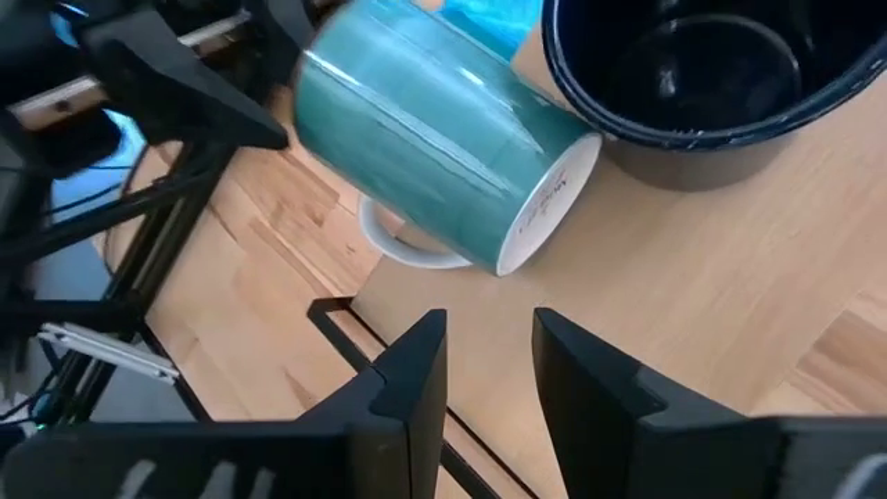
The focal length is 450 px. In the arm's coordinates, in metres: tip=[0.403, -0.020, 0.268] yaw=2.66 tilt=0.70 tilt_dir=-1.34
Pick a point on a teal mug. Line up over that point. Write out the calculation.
Teal mug: pixel (458, 150)
Where the gripper would land: (599, 323)
Gap right in the image: about -0.031 m
Gap up in the image: about 0.063 m
Image right, in the arm's axes = (cos(yaw), sin(yaw)) = (cos(2.66), sin(2.66)) = (-0.886, 0.463)
Image up, in the arm's axes = (-sin(yaw), cos(yaw)) = (-0.463, -0.886)
Move = gap right * image right + gap up * image up = -0.031 * (-0.886, 0.463) + 0.063 * (-0.463, -0.886) = (-0.002, -0.070) m
New position = tip + move = (0.403, -0.020) + (-0.002, -0.070) = (0.401, -0.090) m
Length of the move = sqrt((-0.002)^2 + (-0.070)^2) = 0.070 m
Already lined up (within 0.02 m)? 0.070 >= 0.02, so no
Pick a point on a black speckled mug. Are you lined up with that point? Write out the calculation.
Black speckled mug: pixel (697, 76)
Where the gripper would land: (599, 323)
Gap right in the image: about 0.050 m
Gap up in the image: about 0.118 m
Image right, in the arm's axes = (cos(yaw), sin(yaw)) = (cos(2.66), sin(2.66)) = (-0.886, 0.463)
Image up, in the arm's axes = (-sin(yaw), cos(yaw)) = (-0.463, -0.886)
Move = gap right * image right + gap up * image up = 0.050 * (-0.886, 0.463) + 0.118 * (-0.463, -0.886) = (-0.099, -0.081) m
New position = tip + move = (0.403, -0.020) + (-0.099, -0.081) = (0.304, -0.101) m
Length of the move = sqrt((-0.099)^2 + (-0.081)^2) = 0.128 m
Lined up (within 0.02 m)? 0.128 >= 0.02, so no
